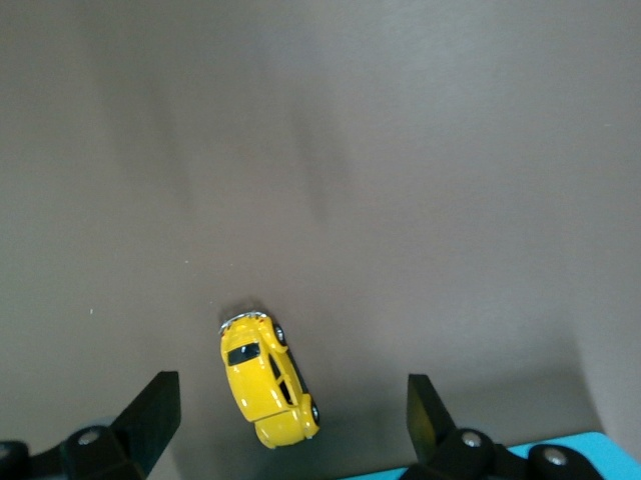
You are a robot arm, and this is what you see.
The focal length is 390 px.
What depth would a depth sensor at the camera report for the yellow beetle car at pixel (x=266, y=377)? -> The camera is 27.4 cm from the yellow beetle car at pixel (x=266, y=377).
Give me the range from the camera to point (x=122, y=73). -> It's about 28.3 cm away.
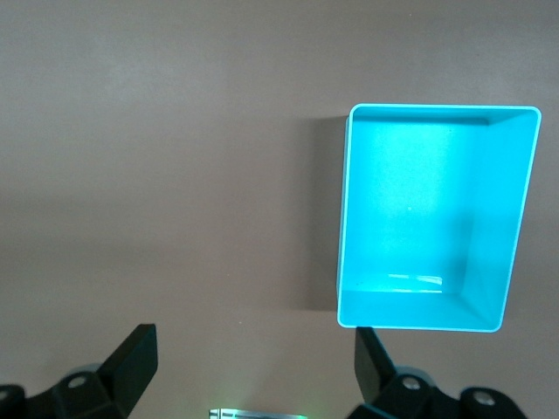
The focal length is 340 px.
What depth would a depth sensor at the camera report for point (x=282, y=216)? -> The camera is 57.1 cm from point (x=282, y=216).
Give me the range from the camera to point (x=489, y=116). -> It's about 48.0 cm away.
